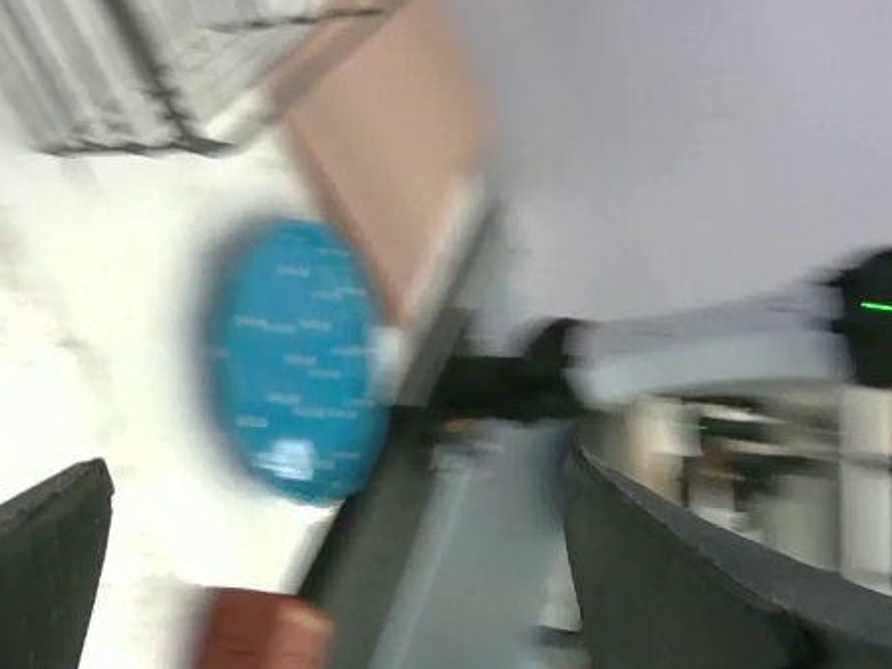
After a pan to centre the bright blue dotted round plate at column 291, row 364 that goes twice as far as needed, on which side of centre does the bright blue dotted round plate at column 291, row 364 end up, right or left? Right
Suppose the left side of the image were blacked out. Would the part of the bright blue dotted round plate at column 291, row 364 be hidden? Yes
